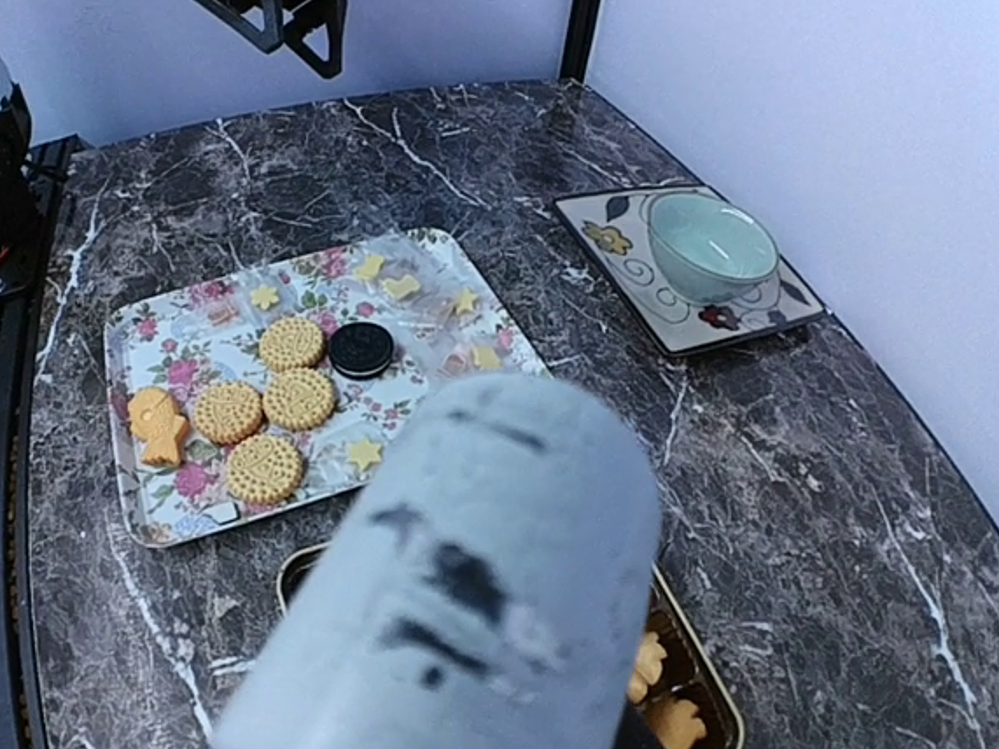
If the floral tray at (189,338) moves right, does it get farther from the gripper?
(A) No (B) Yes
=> A
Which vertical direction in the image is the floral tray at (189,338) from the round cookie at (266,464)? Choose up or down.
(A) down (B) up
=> B
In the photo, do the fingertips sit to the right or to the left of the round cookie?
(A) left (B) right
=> B
